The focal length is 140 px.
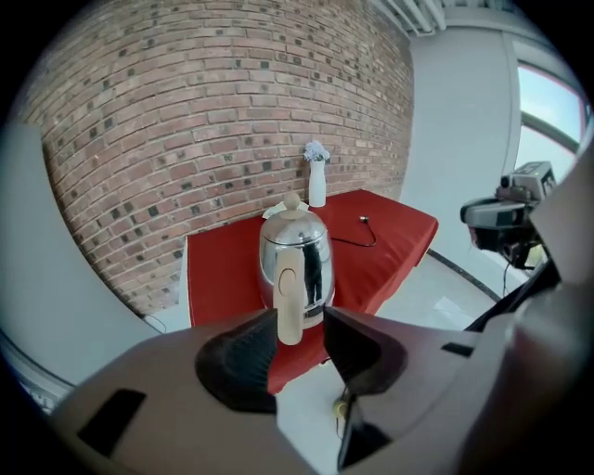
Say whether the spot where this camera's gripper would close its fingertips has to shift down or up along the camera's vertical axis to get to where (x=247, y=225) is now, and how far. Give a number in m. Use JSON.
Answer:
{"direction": "up", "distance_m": 0.107}

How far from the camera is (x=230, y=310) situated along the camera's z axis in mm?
289

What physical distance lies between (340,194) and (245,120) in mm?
706

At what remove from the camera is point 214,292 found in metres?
0.325

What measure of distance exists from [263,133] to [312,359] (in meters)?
0.792

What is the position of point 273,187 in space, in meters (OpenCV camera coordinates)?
(-0.128, -0.253, 0.677)

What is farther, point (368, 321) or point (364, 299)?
point (364, 299)

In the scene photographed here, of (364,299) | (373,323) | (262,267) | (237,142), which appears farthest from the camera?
(237,142)

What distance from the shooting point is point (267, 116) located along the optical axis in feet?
1.605

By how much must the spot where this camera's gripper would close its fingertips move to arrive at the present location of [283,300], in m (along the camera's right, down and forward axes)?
(-0.024, 0.012, 0.028)

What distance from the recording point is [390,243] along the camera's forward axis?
1.527 feet

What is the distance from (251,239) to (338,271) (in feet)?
1.101

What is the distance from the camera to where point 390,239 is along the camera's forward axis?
48.4cm

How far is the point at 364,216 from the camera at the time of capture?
592 mm

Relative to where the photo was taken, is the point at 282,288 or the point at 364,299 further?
the point at 364,299

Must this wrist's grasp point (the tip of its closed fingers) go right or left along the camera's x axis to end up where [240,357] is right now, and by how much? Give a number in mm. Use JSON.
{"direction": "left", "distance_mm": 37}

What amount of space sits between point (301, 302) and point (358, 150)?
1.062m

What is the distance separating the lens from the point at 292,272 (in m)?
0.146

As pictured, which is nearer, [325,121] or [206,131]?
[206,131]

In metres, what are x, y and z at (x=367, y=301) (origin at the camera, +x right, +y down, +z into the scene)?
(0.163, 0.153, 0.298)

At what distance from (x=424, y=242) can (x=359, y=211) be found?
0.376m

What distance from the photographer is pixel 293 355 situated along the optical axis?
0.218 metres

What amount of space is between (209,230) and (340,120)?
0.935 metres

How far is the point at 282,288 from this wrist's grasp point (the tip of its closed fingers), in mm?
39

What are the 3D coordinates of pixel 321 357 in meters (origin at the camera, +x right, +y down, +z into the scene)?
(0.052, 0.276, 0.262)

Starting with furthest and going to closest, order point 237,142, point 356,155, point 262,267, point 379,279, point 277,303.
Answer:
1. point 356,155
2. point 237,142
3. point 379,279
4. point 262,267
5. point 277,303

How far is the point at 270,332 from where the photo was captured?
0.085m
